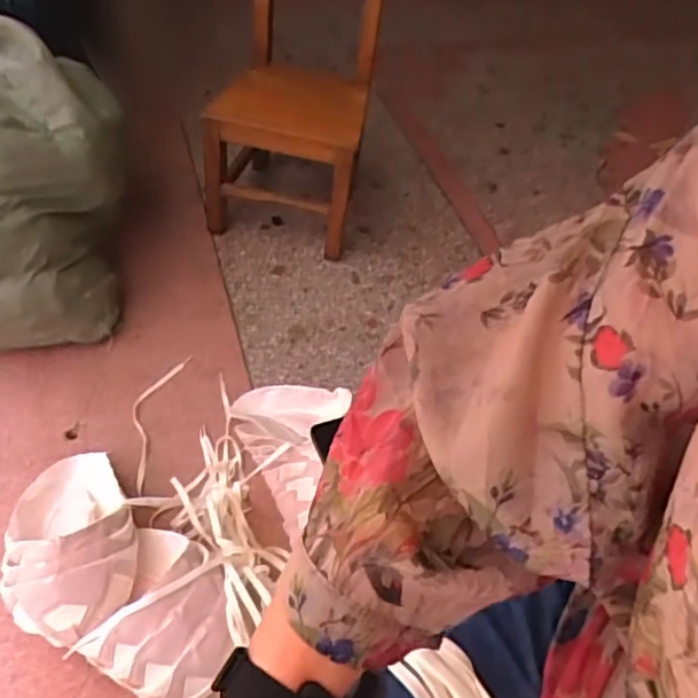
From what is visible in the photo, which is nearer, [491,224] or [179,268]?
[179,268]

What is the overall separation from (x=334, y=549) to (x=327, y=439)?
59.9 cm

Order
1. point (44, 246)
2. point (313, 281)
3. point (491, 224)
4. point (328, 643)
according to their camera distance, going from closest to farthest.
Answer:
point (328, 643) → point (44, 246) → point (313, 281) → point (491, 224)

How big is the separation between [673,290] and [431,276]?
1.122 meters

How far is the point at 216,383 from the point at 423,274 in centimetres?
50.5

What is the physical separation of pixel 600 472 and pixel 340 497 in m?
0.115

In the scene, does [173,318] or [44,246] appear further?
[173,318]

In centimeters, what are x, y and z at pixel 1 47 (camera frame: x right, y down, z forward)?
(-56.3, -48.9, 100.2)

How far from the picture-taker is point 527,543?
0.916 feet

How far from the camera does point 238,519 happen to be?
2.851 feet

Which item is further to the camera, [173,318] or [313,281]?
[313,281]

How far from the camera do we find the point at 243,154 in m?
1.349

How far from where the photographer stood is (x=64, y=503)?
86.4 cm

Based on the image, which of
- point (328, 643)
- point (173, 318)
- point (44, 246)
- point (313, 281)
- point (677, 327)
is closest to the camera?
point (677, 327)

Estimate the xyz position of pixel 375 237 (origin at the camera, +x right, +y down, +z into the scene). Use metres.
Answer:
(0.058, -0.246, 1.405)

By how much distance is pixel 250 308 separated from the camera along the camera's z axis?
1.202 m

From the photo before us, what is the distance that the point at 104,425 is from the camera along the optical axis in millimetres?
990

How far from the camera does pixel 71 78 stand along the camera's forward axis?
0.985 metres

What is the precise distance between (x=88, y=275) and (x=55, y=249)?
0.083 metres

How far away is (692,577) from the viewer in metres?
0.219

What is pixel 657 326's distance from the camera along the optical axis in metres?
0.230

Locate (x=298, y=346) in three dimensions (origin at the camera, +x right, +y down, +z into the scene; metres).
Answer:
(-0.092, -0.005, 1.158)

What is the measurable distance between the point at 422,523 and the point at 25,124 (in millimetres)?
889
